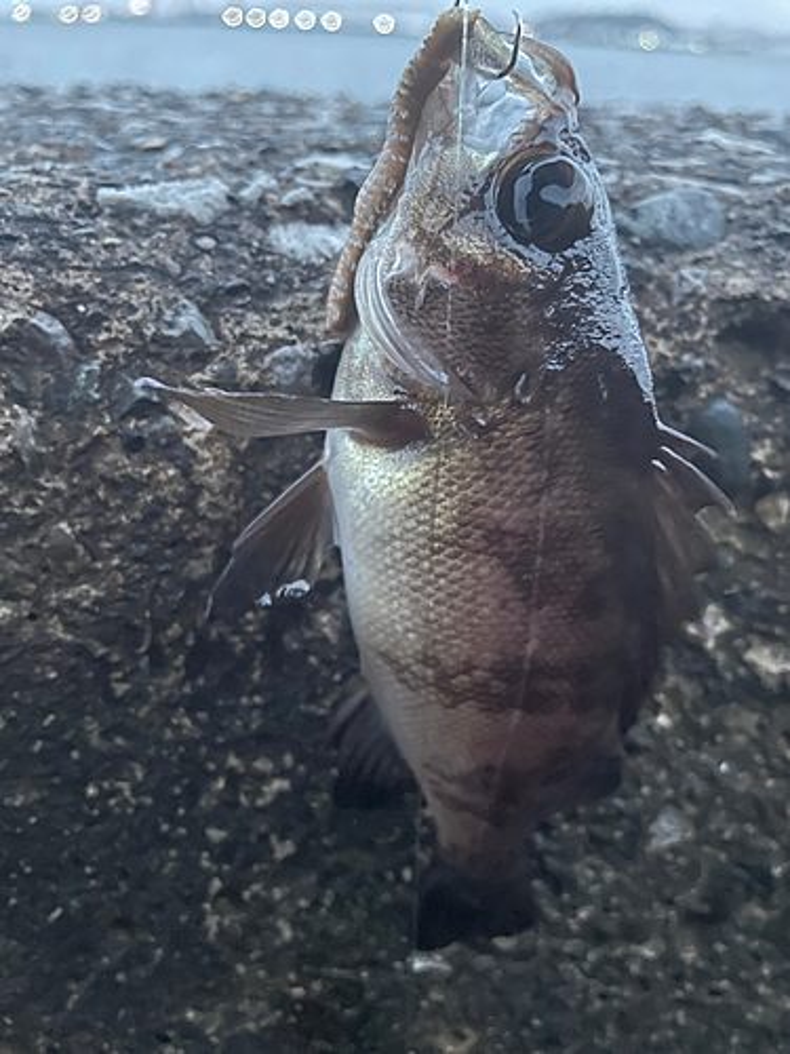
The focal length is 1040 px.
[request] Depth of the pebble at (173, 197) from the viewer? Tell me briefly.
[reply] The pebble at (173, 197) appears at a camera distance of 25.4 centimeters.
